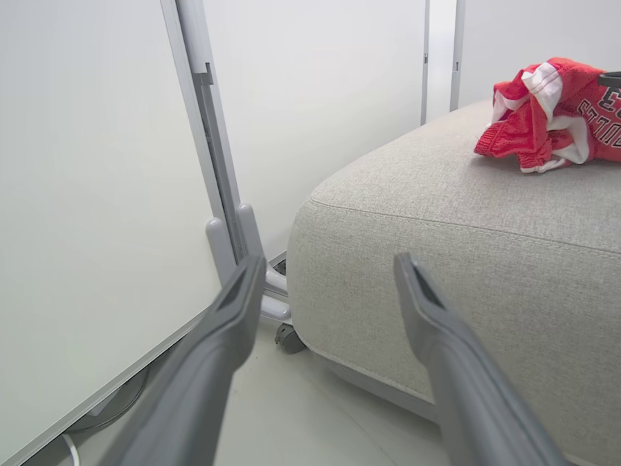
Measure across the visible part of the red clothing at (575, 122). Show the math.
True span ≈ 9.6 cm
Edge pixels: (562, 165), (592, 68)
Span in the image = √((592 - 562)² + (165 - 68)²) = 102 px
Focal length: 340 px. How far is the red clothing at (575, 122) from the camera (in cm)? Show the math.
Depth = focal length × true span / span in the image = 340 × 9.6 / 102 = 32.0 cm
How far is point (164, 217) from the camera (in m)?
0.55
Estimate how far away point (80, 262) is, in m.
0.45
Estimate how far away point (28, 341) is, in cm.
41.1
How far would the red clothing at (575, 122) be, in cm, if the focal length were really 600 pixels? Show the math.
Depth = focal length × true span / span in the image = 600 × 9.6 / 102 = 56.5 cm
